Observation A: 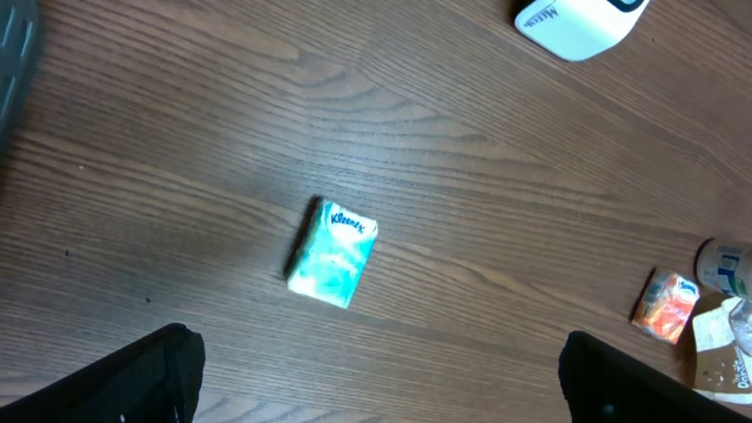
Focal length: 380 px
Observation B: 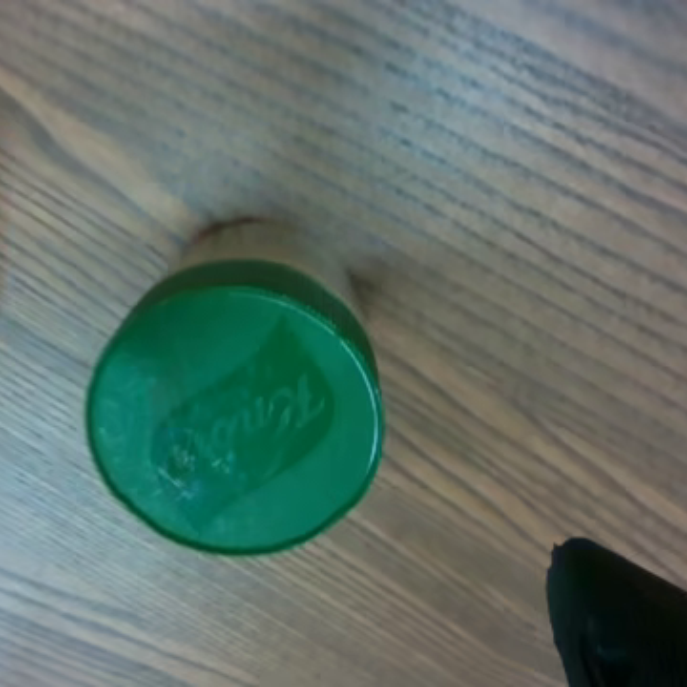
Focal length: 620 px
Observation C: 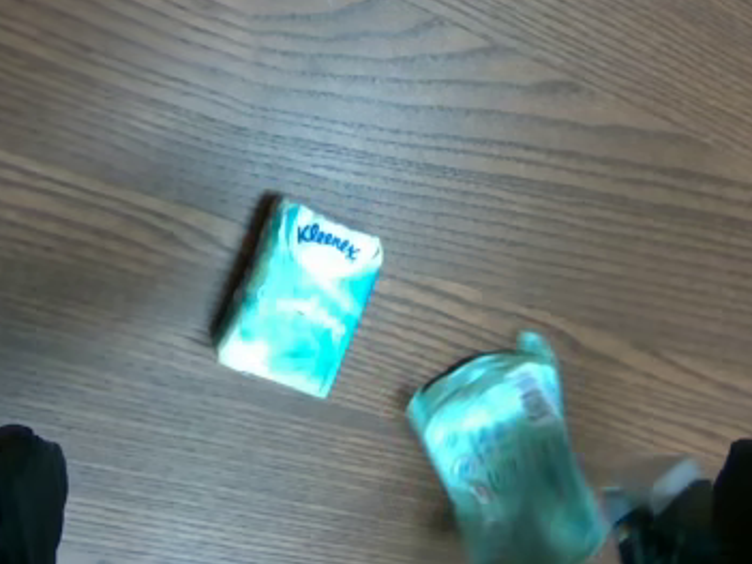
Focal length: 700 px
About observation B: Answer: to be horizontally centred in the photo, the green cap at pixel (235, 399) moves right.
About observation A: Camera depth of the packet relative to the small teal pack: farther.
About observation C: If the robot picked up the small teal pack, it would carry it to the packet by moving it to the right in the frame.
